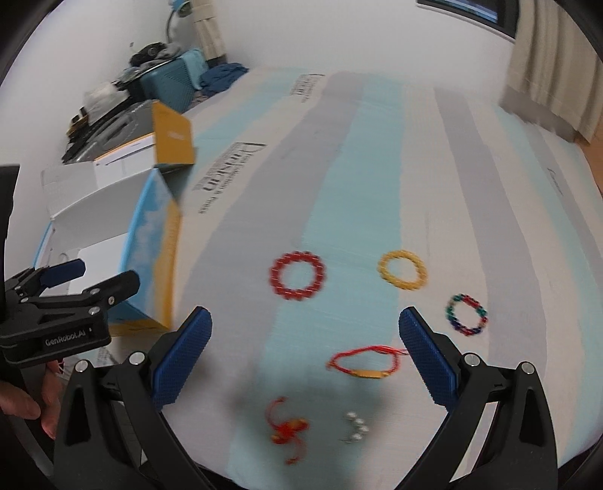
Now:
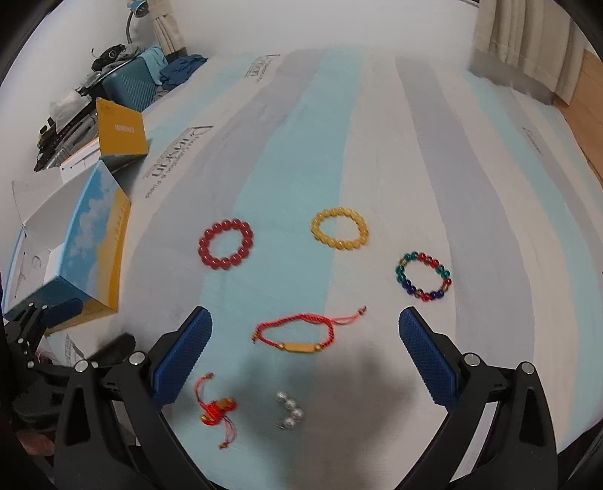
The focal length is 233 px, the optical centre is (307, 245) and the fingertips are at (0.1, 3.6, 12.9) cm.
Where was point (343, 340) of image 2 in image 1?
[405, 368]
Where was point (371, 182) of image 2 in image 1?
[426, 227]
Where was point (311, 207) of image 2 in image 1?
[376, 245]
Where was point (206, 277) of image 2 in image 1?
[280, 307]
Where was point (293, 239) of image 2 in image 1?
[362, 276]
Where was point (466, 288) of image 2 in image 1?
[498, 326]
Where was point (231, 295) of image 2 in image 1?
[306, 325]
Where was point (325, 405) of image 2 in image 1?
[387, 421]
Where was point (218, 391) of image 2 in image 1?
[290, 413]
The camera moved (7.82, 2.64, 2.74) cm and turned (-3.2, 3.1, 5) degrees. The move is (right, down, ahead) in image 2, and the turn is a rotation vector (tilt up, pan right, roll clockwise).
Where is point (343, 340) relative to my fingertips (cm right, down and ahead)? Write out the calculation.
Match in image 1: (405, 368)
Lens distortion: too large to triangulate
Estimated depth ≈ 21.7 cm
Right of the camera ≈ 3.6 cm
Down from the camera ≈ 9.5 cm
From the fingertips = (right, down, depth) − fingertips = (3.6, 9.5, 21.7) − (0.1, 3.6, 12.9) = (3.5, 5.9, 8.8) cm
Between the fingers? no
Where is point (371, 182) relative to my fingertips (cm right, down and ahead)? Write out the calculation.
Match in image 1: (426, 227)
Lens distortion: too large to triangulate
Estimated depth ≈ 33.1 cm
Right of the camera ≈ 9.6 cm
Down from the camera ≈ -9.4 cm
From the fingertips = (right, down, depth) − fingertips = (9.6, -9.4, 33.1) − (0.1, 3.6, 12.9) = (9.5, -13.0, 20.2) cm
Between the fingers? no
